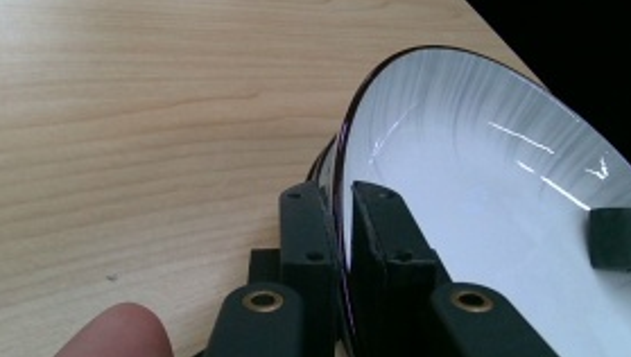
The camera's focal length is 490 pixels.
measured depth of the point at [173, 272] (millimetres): 158
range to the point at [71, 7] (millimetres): 213
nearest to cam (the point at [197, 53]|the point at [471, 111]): point at [471, 111]
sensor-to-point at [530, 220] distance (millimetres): 189
